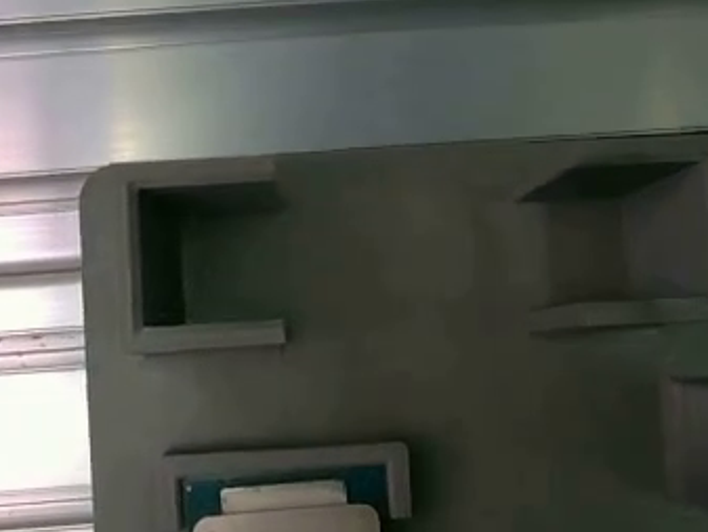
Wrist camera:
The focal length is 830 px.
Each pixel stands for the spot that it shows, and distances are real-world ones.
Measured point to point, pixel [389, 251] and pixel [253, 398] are 0.05 meters apart.
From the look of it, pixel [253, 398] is 0.20 meters from the camera.
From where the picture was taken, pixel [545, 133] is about 0.22 meters away.
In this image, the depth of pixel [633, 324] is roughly 0.18 meters.
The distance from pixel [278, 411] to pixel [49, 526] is 0.06 meters.
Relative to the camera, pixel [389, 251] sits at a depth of 0.21 meters.
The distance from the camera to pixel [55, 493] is 0.20 meters.
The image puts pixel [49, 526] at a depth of 0.20 meters.
